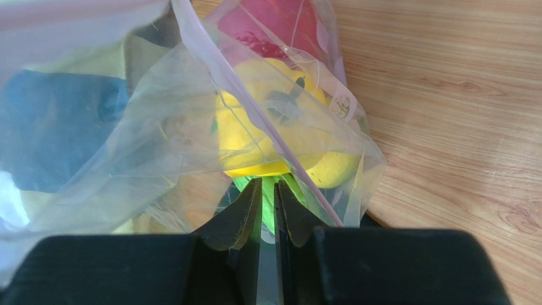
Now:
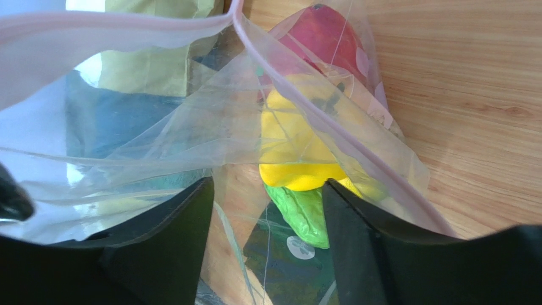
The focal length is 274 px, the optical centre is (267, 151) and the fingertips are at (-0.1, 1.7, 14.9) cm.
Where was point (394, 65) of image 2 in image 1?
[353, 39]
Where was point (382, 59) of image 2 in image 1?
[342, 33]
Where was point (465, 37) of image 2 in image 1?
[423, 10]
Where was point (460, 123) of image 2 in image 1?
[417, 99]
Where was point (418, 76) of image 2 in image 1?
[377, 50]
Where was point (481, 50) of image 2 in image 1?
[438, 24]
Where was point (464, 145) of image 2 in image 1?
[420, 121]
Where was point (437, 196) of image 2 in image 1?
[396, 171]
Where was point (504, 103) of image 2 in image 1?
[458, 78]
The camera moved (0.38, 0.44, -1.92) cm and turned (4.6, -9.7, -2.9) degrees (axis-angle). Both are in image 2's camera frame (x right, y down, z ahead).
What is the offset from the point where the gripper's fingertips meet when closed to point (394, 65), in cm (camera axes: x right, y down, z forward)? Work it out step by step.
Same point in image 1: (353, 39)
Lens distortion: small
Without the rotation = (353, 39) rotated by (-4.6, 9.7, 2.9) degrees = (409, 63)
Parallax in x = 409 − 394 = 15 px
Pixels from centre = 409 − 267 = 142 px
Depth = (focal length × move right − pixels from centre × move ahead) ÷ parallax = (274 × 0.38 − 142 × (-1.92)) ÷ 15 = (104.12 − (-272.64)) ÷ 15 = 376.76 ÷ 15 = 25.1 cm
Right of the camera = (x − centre x) × depth ÷ focal length = (394 − 267) × 25.1 ÷ 274 = 11.6 cm
Down from the camera = (y − centre y) × depth ÷ focal length = (65 − 151) × 25.1 ÷ 274 = -7.9 cm
Offset = (right, down, depth) − fingertips = (11.6, -7.9, 25.1) − (-0.1, 1.7, 14.9) = (11.7, -9.6, 10.2) cm
Would closing now pinch that exact spot? no
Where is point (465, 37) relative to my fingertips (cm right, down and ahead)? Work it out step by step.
Same point in image 1: (423, 10)
Lens distortion: small
Without the rotation = (423, 10) rotated by (-4.6, 9.7, 2.9) degrees = (491, 31)
Parallax in x = 491 − 465 = 26 px
Pixels from centre = 491 − 267 = 224 px
Depth = (focal length × move right − pixels from centre × move ahead) ÷ parallax = (274 × 0.38 − 224 × (-1.92)) ÷ 26 = (104.12 − (-430.08)) ÷ 26 = 534.2 ÷ 26 = 20.5 cm
Right of the camera ≈ 15.1 cm
Down from the camera ≈ -8.7 cm
Offset = (right, down, depth) − fingertips = (15.1, -8.7, 20.5) − (-0.1, 1.7, 14.9) = (15.2, -10.4, 5.6) cm
Would closing now pinch that exact spot? no
